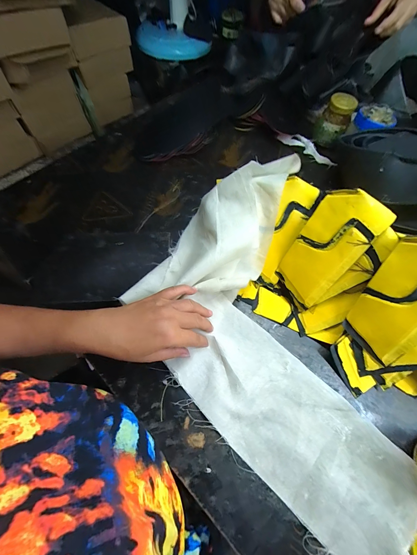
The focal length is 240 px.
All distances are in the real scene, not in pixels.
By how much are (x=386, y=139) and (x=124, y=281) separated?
51.3cm

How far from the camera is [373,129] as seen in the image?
464mm

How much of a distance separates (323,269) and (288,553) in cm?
33.8

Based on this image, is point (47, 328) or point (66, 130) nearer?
point (47, 328)

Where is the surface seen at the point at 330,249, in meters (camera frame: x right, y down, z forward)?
(0.169, -0.039, 0.334)

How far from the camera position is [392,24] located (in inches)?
19.11

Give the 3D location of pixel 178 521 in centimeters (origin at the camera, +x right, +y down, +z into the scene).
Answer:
(-3.3, 26.9, 26.5)

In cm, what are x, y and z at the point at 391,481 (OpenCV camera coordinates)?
(22.6, 25.3, 29.8)

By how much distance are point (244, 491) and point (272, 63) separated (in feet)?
2.989

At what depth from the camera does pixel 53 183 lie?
1.659 ft

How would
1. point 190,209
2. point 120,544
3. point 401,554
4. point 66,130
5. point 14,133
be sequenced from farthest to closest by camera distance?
point 66,130
point 14,133
point 190,209
point 401,554
point 120,544

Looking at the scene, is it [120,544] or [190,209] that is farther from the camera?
[190,209]

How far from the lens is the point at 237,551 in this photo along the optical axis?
0.270 metres

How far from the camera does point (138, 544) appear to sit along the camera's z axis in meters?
0.173

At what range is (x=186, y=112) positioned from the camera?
592 mm

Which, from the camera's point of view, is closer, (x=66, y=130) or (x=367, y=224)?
(x=367, y=224)

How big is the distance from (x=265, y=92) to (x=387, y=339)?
1.976ft

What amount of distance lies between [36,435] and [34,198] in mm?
471

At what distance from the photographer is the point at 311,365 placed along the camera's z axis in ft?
1.180

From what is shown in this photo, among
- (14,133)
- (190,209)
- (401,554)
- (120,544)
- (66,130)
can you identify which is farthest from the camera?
(66,130)

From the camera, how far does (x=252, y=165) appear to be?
1.188ft

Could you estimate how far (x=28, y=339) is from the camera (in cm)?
28.1

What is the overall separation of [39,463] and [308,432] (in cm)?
30.3
